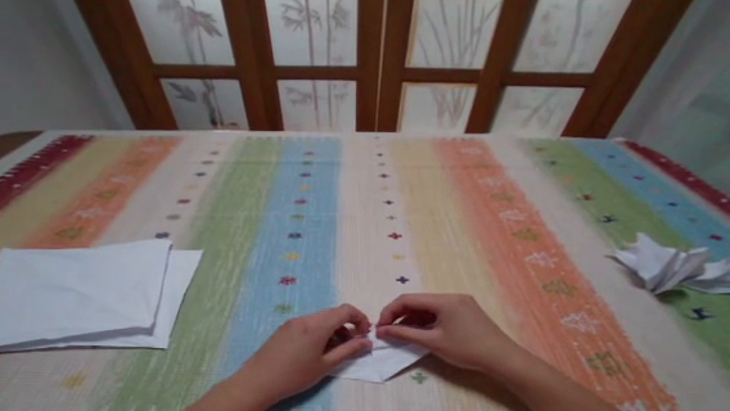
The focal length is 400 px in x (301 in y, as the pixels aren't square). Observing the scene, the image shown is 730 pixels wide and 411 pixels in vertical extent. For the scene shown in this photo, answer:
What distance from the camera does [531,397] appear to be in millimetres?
307

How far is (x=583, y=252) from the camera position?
1.909ft

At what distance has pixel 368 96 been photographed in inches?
95.99

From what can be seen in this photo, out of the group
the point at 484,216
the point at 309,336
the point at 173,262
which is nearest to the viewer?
the point at 309,336

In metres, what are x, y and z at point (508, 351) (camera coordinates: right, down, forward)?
(0.128, 0.167, 0.326)

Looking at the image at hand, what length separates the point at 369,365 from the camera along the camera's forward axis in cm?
36.1

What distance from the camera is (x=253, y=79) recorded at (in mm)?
2281

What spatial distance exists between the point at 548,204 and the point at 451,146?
1.041ft

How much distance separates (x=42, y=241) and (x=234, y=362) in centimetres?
40.5

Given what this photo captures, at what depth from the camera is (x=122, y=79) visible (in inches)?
89.92

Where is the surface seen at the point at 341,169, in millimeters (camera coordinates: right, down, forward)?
(-46, -85, 825)

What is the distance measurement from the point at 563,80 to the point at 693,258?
2.154 m

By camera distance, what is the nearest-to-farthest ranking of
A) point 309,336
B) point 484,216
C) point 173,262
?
1. point 309,336
2. point 173,262
3. point 484,216

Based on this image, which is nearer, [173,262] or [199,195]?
[173,262]

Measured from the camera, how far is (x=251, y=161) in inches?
33.41

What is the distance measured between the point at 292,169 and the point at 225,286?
40.3 cm

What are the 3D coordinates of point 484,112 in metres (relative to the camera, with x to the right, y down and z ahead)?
(0.623, -0.612, 2.436)

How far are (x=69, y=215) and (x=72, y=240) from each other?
0.309ft

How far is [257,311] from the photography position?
43.5cm

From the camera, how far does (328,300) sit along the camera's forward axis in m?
0.459

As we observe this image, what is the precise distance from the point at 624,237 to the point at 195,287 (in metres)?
0.618
